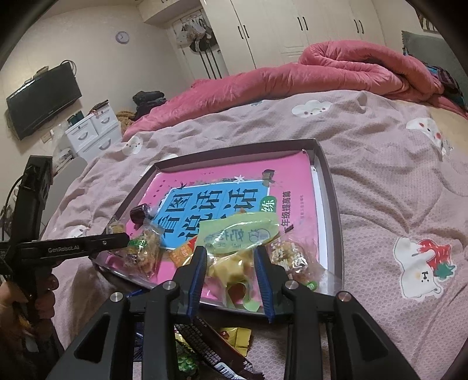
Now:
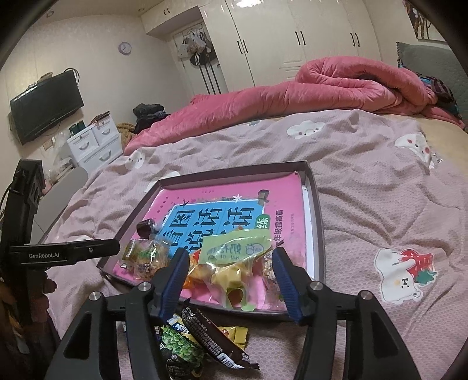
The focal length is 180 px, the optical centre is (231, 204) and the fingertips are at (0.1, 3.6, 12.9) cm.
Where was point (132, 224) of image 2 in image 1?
[126, 210]
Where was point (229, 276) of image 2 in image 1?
[230, 268]
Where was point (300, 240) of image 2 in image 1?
[311, 225]
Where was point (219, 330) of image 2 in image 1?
[217, 334]
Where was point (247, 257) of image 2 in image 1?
[251, 245]
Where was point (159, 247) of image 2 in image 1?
[150, 235]
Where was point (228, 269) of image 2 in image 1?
[228, 260]
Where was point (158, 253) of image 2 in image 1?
[148, 243]
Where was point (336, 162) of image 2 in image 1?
[346, 141]
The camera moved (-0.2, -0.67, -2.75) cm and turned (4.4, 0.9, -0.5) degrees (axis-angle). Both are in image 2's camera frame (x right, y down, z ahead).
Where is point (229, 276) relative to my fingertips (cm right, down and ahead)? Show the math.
In image 1: (230, 268)
Lens distortion: small
Without the rotation = (230, 268) rotated by (-4.4, -0.9, 0.5) degrees = (226, 284)
Parallax in y = 284 - 276 = 8 px, too small to triangulate
Depth by eye ~ 15.5 cm
Right of the camera ~ -0.2 cm
Down from the camera ~ 6.6 cm
From the fingertips = (right, down, depth) - fingertips = (-0.2, 6.6, 15.5) - (0.1, 3.6, 12.9) = (-0.3, 3.0, 2.6) cm
Between the fingers? no
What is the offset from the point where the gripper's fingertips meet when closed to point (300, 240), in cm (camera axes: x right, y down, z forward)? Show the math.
In image 1: (311, 225)
Lens distortion: small
Without the rotation = (311, 225) rotated by (-4.4, -0.9, 0.5) degrees = (308, 240)
Parallax in x = 308 - 300 = 8 px, too small to triangulate
Depth by eye ~ 19.4 cm
Right of the camera ~ 7.9 cm
Down from the camera ~ 4.1 cm
From the fingertips = (right, down, depth) - fingertips = (7.9, 4.1, 19.4) - (0.1, 3.6, 12.9) = (7.8, 0.5, 6.5) cm
Between the fingers? no
